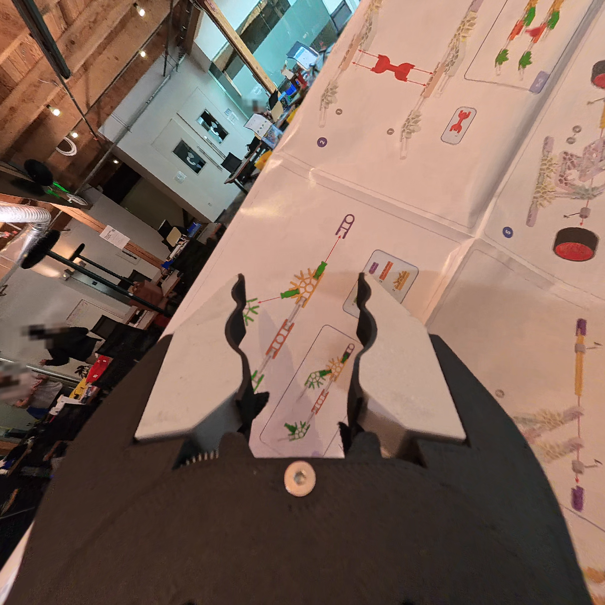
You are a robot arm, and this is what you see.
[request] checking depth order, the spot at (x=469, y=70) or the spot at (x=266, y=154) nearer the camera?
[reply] spot at (x=469, y=70)
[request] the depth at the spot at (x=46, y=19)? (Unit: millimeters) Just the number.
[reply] 3015
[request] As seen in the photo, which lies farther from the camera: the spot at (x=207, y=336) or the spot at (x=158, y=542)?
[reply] spot at (x=207, y=336)
